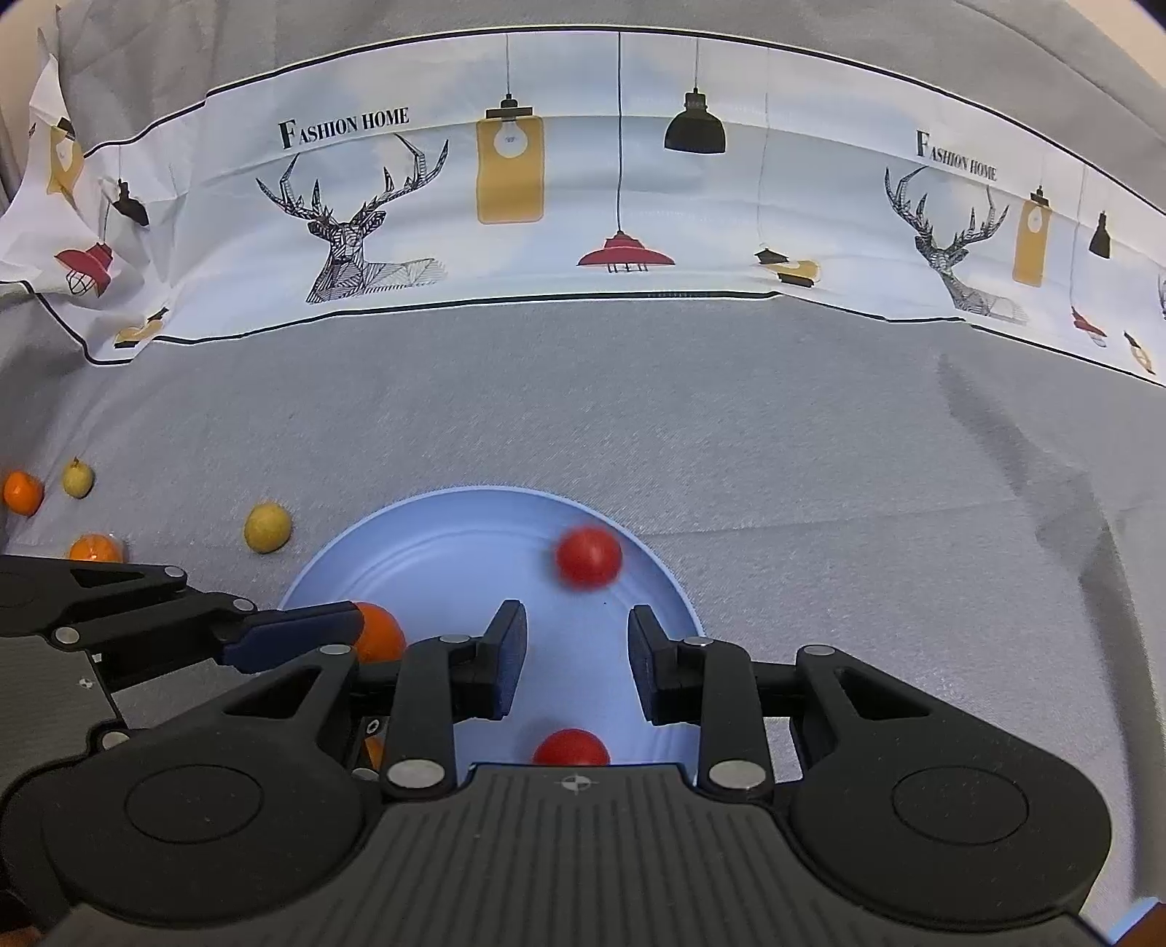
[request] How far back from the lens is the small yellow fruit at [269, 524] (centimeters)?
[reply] About 27.0 centimeters
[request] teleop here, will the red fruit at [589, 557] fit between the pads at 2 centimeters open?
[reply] No
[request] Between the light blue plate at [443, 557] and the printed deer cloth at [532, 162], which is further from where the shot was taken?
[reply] The printed deer cloth
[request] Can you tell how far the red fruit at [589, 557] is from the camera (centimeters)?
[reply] About 25.2 centimeters
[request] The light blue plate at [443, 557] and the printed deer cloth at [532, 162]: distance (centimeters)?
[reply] About 37.5 centimeters
